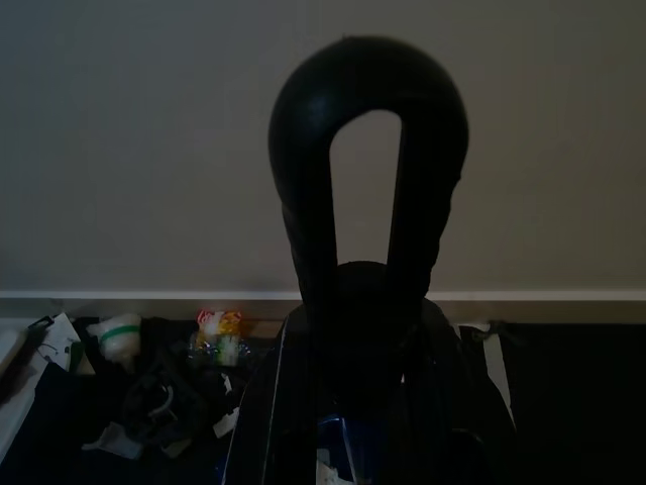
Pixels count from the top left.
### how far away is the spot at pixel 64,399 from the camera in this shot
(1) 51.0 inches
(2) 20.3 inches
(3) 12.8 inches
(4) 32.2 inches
4

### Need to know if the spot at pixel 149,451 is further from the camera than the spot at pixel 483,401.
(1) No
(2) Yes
2

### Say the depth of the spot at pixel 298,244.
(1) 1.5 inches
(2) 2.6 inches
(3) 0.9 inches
2

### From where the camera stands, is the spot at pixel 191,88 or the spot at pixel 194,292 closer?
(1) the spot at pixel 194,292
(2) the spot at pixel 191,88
2

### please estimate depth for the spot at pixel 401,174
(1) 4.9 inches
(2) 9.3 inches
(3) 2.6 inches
3

